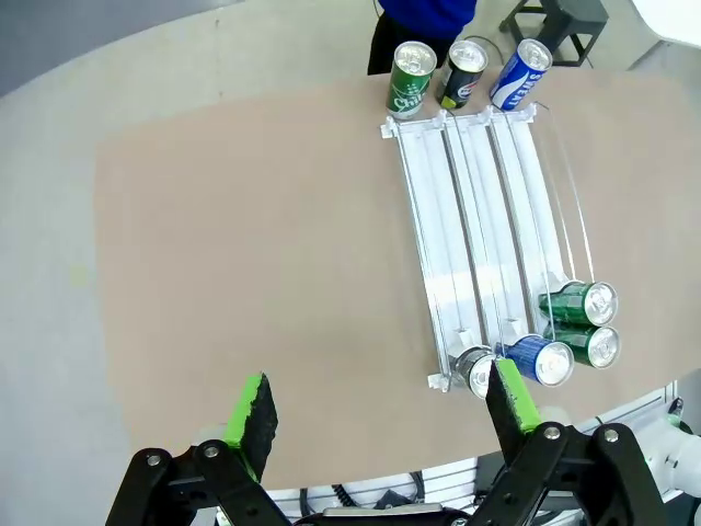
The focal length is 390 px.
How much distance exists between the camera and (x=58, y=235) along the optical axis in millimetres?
1372

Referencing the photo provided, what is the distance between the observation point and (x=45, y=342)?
1.34 m

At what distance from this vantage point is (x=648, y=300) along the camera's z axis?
55.3 centimetres

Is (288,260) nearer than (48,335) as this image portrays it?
Yes

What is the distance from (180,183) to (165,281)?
0.15 m

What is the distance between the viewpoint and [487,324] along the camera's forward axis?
538 mm

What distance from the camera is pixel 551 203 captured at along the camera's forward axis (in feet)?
1.82

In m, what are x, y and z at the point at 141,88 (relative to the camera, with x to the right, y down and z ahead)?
(-0.961, -0.859, 1.430)

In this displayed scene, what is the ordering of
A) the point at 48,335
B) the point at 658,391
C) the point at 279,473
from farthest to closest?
the point at 48,335 > the point at 658,391 > the point at 279,473

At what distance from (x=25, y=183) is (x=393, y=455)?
198.4cm

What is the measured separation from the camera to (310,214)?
21.60 inches

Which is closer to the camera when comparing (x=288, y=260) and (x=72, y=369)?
(x=288, y=260)

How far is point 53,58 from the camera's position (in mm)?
1382

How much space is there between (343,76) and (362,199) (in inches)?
46.37

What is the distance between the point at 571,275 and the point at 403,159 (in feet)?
1.02

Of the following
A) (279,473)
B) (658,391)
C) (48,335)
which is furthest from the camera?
(48,335)

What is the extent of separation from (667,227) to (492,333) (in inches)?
16.17

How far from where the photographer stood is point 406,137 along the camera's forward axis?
54.9cm

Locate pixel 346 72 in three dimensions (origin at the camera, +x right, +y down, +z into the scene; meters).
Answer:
(-0.047, -0.860, 1.477)

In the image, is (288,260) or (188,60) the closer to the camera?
(288,260)

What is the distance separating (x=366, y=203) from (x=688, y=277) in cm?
61.7

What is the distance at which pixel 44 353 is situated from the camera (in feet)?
4.37

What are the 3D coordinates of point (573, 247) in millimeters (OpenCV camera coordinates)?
(336, -54, 552)
